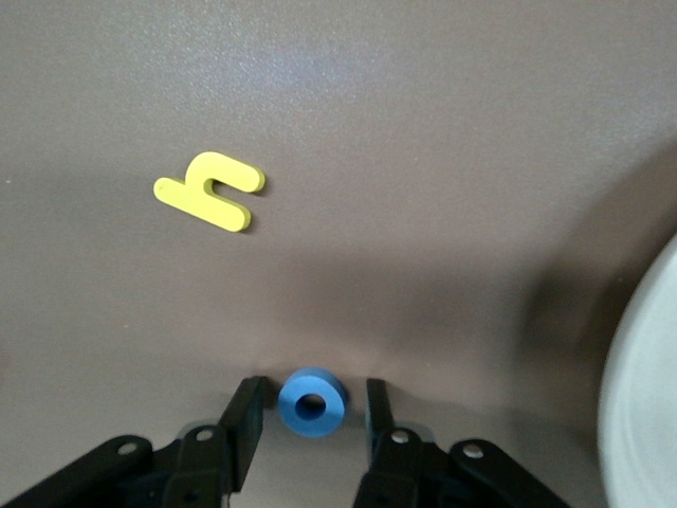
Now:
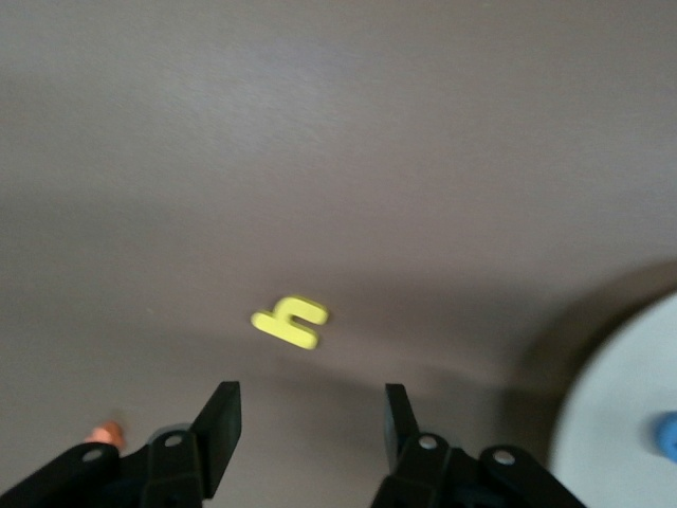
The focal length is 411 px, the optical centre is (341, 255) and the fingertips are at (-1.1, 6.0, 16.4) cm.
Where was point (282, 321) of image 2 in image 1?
[197, 189]
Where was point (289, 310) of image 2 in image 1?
[207, 172]
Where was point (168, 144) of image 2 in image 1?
out of view
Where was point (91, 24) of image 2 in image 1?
out of view
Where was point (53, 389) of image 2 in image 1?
out of view
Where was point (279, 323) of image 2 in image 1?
[193, 192]
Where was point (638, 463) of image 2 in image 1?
out of view
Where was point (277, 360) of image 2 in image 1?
[191, 247]
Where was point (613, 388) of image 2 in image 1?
out of view
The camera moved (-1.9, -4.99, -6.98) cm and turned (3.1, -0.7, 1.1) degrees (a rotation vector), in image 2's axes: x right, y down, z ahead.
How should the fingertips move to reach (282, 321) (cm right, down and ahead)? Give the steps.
In image 1: (197, 189)
Lens distortion: small
Corrected for the turn = (197, 189) rotated by (-3.1, 0.7, -1.1) degrees = (203, 215)
Shift in y = 215 − 321 = -106 px
Pixels from centre = 215 − 255 = -40 px
Depth = (focal length × move down − pixels from centre × move ahead) ÷ shift = (411 × (-4.99) − (-40) × (-6.98)) ÷ (-106) = (-2050.89 − 279.2) ÷ (-106) = -2330.09 ÷ (-106) = 22.0 cm
Right of the camera = (x − centre x) × depth ÷ focal length = (282 − 341) × 22.0 ÷ 411 = -3.2 cm
Down from the camera = (y − centre y) × depth ÷ focal length = (321 − 255) × 22.0 ÷ 411 = 3.5 cm
Offset = (right, down, depth) − fingertips = (-3.2, 3.5, 22.0) − (-1.1, 6.0, 16.4) = (-2.1, -2.5, 5.6) cm
Would closing now pinch that exact spot? no
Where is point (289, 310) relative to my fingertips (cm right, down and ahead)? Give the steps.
In image 1: (207, 172)
Lens distortion: small
Corrected for the turn = (207, 172) rotated by (-3.1, 0.7, -1.1) degrees = (212, 198)
Shift in y = 198 − 310 = -112 px
Pixels from centre = 198 − 255 = -57 px
Depth = (focal length × move down − pixels from centre × move ahead) ÷ shift = (411 × (-4.99) − (-57) × (-6.98)) ÷ (-112) = (-2050.89 − 397.86) ÷ (-112) = -2448.75 ÷ (-112) = 21.9 cm
Right of the camera = (x − centre x) × depth ÷ focal length = (289 − 341) × 21.9 ÷ 411 = -2.8 cm
Down from the camera = (y − centre y) × depth ÷ focal length = (310 − 255) × 21.9 ÷ 411 = 2.9 cm
Offset = (right, down, depth) − fingertips = (-2.8, 2.9, 21.9) − (-1.1, 6.0, 16.4) = (-1.7, -3.1, 5.5) cm
Would closing now pinch that exact spot? no
